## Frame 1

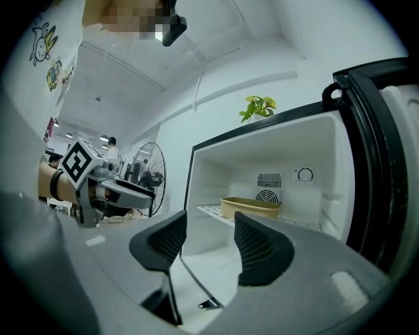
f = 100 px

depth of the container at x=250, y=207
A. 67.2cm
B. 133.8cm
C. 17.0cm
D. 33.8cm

C. 17.0cm

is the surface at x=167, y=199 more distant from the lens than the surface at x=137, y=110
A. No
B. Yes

A. No

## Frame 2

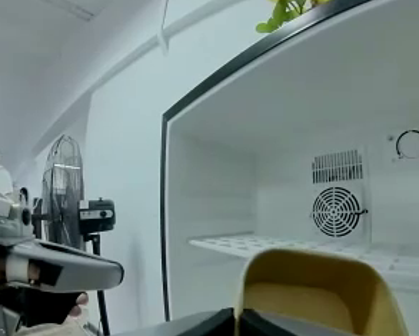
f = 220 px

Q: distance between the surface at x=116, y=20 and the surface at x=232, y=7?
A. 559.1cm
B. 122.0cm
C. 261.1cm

B. 122.0cm

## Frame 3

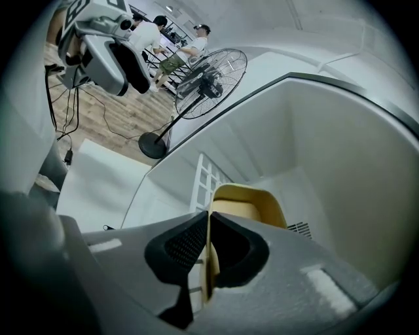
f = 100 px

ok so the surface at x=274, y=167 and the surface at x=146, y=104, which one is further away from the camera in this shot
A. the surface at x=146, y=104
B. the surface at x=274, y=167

A. the surface at x=146, y=104

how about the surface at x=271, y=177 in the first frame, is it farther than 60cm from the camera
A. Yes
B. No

B. No

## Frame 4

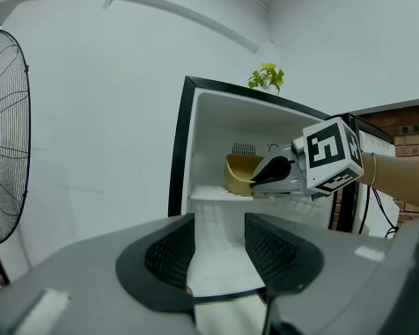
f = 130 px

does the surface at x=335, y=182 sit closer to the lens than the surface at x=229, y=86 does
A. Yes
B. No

A. Yes

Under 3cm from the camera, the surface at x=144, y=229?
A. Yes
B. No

B. No

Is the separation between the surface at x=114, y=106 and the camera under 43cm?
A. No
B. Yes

A. No

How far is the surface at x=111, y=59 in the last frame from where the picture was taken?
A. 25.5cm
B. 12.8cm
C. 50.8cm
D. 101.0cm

C. 50.8cm

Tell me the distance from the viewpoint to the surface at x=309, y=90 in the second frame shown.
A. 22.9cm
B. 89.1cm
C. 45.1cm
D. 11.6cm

A. 22.9cm

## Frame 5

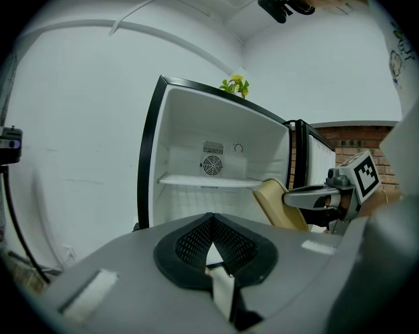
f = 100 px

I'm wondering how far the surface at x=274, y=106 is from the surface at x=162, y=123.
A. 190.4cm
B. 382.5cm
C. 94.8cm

C. 94.8cm

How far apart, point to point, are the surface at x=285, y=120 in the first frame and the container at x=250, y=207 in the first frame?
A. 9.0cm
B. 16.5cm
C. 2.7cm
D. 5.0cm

B. 16.5cm

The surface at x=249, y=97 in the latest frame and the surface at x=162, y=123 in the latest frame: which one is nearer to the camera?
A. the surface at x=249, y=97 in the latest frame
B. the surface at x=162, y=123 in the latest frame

B. the surface at x=162, y=123 in the latest frame

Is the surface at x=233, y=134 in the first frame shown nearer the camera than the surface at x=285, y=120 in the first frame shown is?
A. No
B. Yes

A. No

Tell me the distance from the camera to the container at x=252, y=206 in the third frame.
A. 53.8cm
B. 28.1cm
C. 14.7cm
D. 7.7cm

C. 14.7cm

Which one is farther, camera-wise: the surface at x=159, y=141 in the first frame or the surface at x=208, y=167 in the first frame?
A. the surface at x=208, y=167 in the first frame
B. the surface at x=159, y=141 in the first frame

B. the surface at x=159, y=141 in the first frame

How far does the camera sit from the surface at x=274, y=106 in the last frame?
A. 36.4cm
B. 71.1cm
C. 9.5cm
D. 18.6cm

B. 71.1cm

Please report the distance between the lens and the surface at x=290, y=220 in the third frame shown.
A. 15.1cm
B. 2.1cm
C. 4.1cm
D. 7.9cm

A. 15.1cm

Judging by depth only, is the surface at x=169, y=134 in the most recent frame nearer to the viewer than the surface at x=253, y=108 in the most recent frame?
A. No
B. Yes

A. No

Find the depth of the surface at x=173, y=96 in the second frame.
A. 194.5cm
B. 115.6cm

B. 115.6cm

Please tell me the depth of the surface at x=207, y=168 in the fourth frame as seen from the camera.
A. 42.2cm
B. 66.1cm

A. 42.2cm

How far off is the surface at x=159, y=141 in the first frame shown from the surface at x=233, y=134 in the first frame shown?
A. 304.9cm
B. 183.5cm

B. 183.5cm

